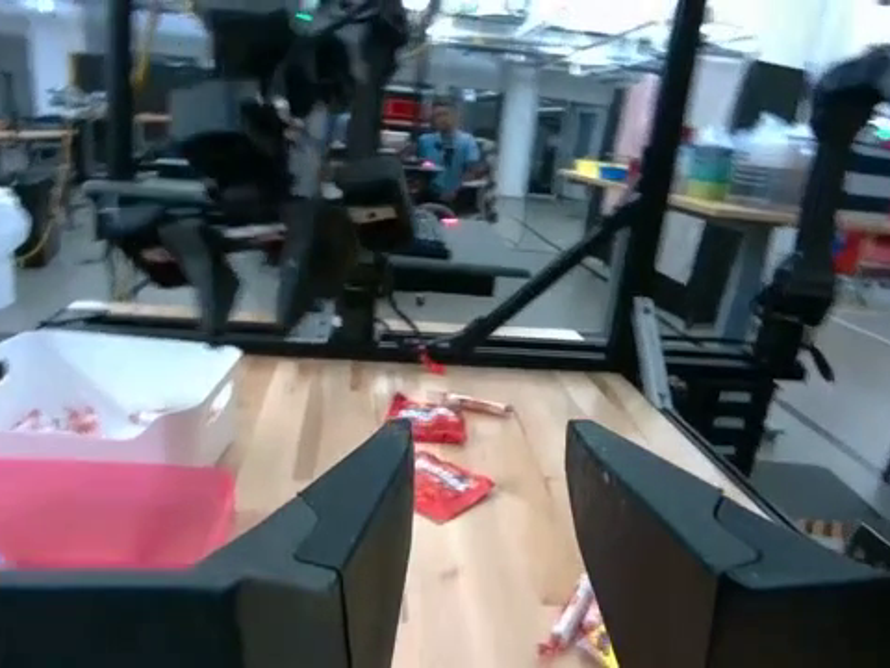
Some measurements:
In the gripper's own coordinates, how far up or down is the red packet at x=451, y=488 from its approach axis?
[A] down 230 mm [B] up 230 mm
[A]
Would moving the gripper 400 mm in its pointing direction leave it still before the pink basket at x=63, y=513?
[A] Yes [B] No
[B]
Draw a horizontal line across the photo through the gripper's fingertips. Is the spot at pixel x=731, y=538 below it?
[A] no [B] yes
[B]
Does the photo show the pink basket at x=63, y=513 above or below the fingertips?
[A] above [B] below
[B]
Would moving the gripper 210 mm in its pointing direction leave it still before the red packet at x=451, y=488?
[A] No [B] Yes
[B]
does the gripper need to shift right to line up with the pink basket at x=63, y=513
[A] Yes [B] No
[B]
